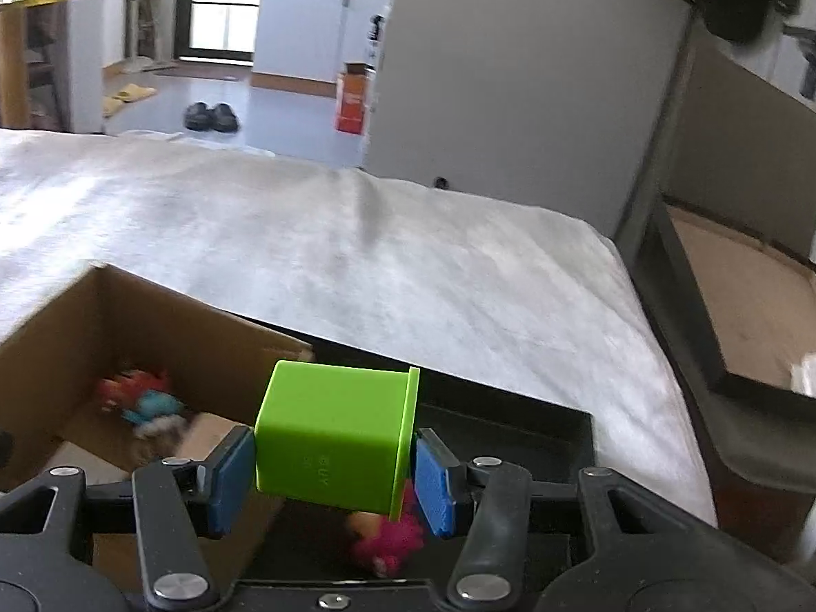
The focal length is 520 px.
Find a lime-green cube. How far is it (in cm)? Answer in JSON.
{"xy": [334, 436], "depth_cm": 12.4}
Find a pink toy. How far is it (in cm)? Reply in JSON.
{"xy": [388, 539], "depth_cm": 26.1}
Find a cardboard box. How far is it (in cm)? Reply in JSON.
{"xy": [43, 370], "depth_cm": 27.3}
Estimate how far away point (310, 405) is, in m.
0.132
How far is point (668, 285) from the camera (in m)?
0.596
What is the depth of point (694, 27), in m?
1.086
